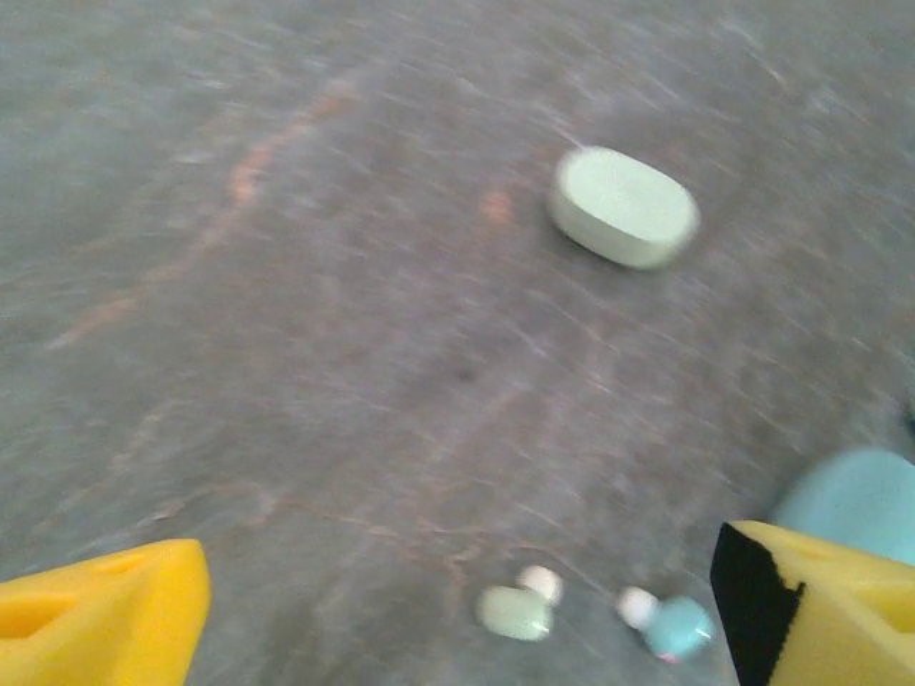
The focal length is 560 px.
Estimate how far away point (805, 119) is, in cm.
30.1
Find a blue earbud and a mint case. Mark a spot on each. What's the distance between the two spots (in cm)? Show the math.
Blue earbud: pixel (676, 626), depth ≈ 17.3 cm
Mint case: pixel (622, 207), depth ≈ 22.9 cm
Gap across the image ≈ 14.3 cm
Depth gap = 22.9 - 17.3 = 5.6 cm
Total distance = √(gap across the image² + depth gap²) = √(14.3² + 5.6²) = 15.4 cm
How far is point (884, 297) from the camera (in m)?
0.252
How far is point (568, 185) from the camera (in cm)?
23.2
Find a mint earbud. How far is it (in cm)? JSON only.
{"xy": [512, 613], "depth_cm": 17.0}
